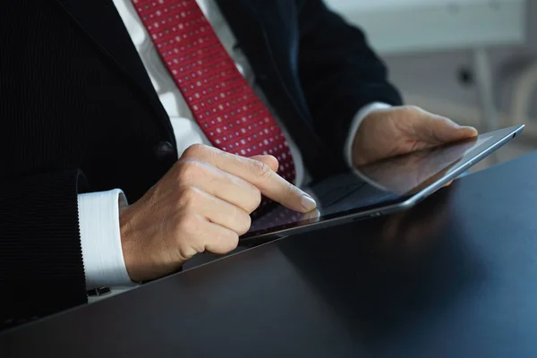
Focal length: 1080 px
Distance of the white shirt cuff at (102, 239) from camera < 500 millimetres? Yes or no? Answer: no
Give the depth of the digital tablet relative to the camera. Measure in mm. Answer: 838 millimetres
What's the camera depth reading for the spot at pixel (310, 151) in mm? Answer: 1059 millimetres
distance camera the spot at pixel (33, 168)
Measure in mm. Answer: 879 millimetres
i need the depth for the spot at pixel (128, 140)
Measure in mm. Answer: 931 millimetres
